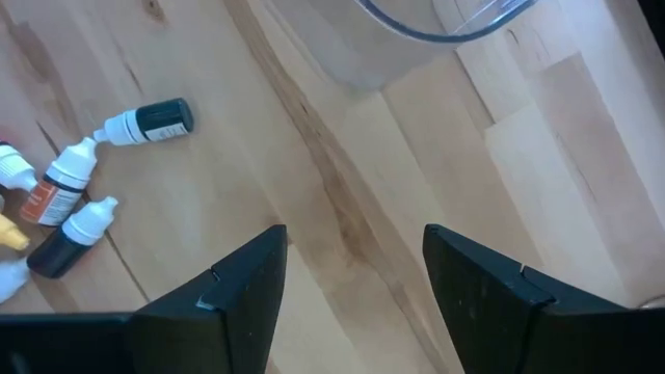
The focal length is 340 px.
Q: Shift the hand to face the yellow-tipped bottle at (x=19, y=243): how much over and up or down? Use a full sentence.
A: The horizontal and vertical correction to target the yellow-tipped bottle at (x=19, y=243) is 0.16 metres left and 0.03 metres down.
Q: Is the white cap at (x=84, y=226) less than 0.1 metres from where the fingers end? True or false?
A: false
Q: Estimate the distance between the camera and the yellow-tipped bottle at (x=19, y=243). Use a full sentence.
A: The camera's distance to the yellow-tipped bottle at (x=19, y=243) comes out to 0.16 metres.
